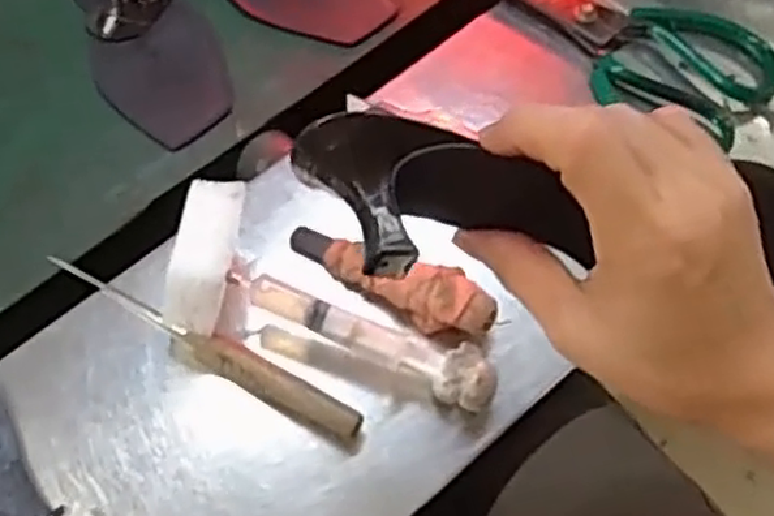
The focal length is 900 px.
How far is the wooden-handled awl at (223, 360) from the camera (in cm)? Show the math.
Opposite edges: (47, 257), (359, 430)
True span ≈ 18.5 cm
Apparent span = √((359 − 47)² + (430 − 257)²) = 357 px
Depth = focal length × true span / apparent span = 900 × 18.5 / 357 = 46.6 cm
